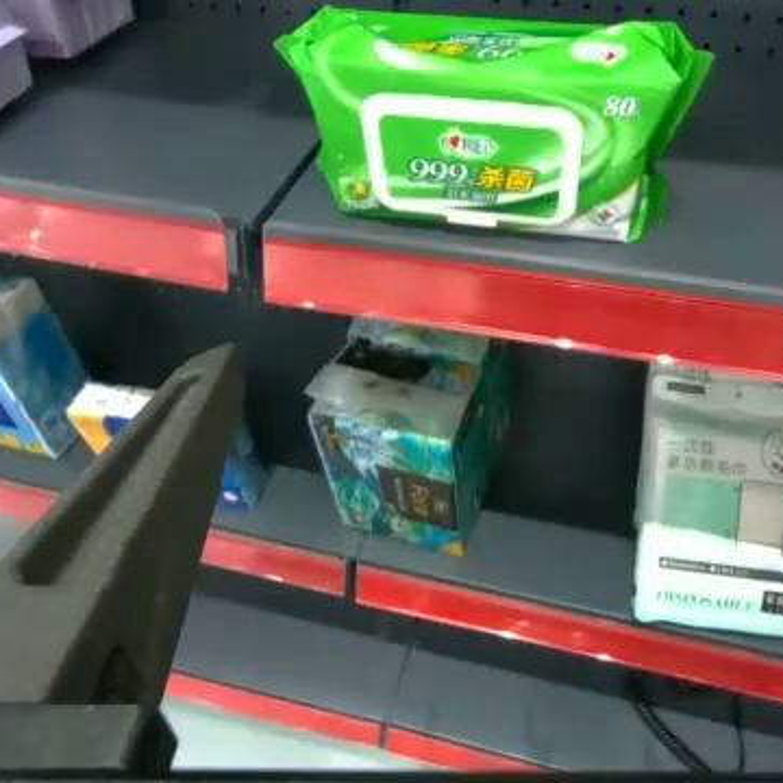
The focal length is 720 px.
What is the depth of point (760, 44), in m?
0.548
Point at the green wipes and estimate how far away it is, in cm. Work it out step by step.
Position in the image: (492, 120)
Opposite edges: (313, 116), (676, 133)
Size in the image = sqrt((676 - 313)^2 + (133 - 116)^2) = 363 px
Real size: about 18.8 cm
Depth = focal length * real size / size in the image = 720 * 18.8 / 363 = 37.3 cm
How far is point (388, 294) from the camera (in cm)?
41.7
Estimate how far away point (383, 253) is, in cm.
41.0
